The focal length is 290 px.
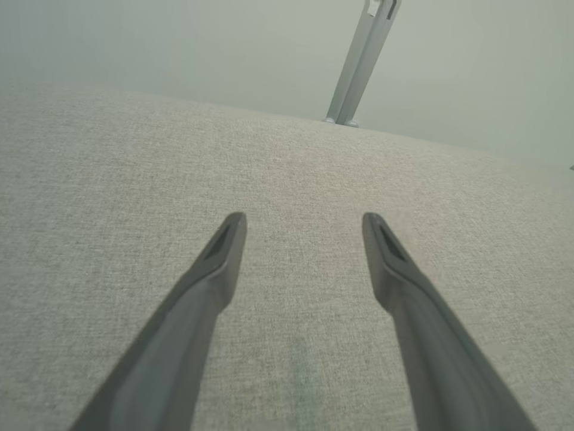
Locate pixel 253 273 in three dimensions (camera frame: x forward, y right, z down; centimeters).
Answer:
(17.3, -1.9, 3.4)

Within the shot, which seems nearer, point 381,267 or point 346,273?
point 381,267

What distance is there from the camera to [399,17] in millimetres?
560

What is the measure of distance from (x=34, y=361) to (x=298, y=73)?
0.614 metres

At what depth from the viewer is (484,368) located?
5.6 centimetres

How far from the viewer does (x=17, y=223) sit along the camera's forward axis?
0.533ft

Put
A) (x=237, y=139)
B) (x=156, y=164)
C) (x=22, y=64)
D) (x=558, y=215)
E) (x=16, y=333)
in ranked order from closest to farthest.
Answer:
(x=16, y=333) < (x=156, y=164) < (x=237, y=139) < (x=558, y=215) < (x=22, y=64)

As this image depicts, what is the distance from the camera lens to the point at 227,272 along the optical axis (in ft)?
0.268

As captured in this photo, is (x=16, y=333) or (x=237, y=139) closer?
(x=16, y=333)

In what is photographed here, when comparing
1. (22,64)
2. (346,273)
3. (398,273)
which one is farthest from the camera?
(22,64)

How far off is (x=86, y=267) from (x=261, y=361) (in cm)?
10.3

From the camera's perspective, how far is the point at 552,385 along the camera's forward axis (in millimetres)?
166

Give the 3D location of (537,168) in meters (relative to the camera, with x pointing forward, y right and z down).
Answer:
(0.453, 0.415, -0.077)

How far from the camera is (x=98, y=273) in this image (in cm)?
15.3

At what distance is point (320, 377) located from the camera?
0.142m

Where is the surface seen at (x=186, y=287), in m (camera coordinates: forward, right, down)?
(0.074, -0.025, 0.018)

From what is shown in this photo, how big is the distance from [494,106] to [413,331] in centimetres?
92.4

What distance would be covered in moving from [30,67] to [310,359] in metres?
0.684

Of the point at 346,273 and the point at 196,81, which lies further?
the point at 196,81

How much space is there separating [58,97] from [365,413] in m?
0.349

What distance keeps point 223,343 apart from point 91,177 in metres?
0.146

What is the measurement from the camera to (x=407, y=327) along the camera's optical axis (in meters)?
0.071

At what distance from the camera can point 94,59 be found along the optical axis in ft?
1.699
